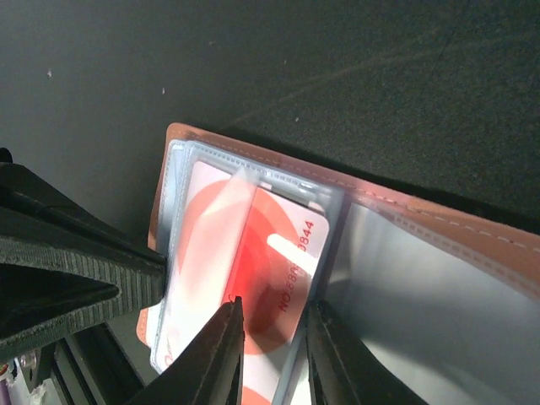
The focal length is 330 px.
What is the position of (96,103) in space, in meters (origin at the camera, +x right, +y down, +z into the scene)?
(-0.102, -0.060, 0.196)

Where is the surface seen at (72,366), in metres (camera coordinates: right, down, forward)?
(-0.134, 0.112, 0.225)

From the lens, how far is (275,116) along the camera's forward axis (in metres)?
0.110

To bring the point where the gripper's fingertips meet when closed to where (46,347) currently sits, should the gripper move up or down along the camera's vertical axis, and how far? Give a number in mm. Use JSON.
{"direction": "down", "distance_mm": 72}

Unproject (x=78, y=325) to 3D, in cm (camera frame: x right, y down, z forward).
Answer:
(-7.0, 4.5, 12.2)

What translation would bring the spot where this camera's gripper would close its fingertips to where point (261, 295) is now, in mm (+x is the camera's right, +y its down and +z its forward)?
(-4, -6, 1)

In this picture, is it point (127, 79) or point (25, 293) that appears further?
point (127, 79)

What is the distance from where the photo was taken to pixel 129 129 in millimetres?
171

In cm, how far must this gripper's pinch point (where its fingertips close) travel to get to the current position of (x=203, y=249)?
3.3

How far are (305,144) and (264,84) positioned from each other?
2.8cm

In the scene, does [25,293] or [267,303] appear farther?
[25,293]

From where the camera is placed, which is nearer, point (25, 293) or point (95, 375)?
point (25, 293)

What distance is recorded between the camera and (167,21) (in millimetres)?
148

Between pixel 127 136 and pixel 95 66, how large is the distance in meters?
0.060

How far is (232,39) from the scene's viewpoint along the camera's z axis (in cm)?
12.2

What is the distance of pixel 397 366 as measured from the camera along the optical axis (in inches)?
3.35

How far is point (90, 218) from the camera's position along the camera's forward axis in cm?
12.8

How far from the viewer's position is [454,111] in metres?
0.076

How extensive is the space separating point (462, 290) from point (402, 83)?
2.06 inches

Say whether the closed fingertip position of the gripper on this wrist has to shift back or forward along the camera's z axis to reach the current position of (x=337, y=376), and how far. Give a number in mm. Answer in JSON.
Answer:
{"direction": "back", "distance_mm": 35}

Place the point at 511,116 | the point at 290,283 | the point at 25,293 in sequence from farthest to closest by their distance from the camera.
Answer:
1. the point at 25,293
2. the point at 290,283
3. the point at 511,116

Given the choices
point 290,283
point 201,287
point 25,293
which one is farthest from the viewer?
point 25,293

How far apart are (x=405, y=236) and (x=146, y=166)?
0.413ft

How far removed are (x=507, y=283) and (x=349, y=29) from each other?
2.96 inches

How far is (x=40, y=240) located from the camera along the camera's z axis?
10.6 cm

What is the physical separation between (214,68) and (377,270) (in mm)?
95

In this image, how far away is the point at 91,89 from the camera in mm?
201
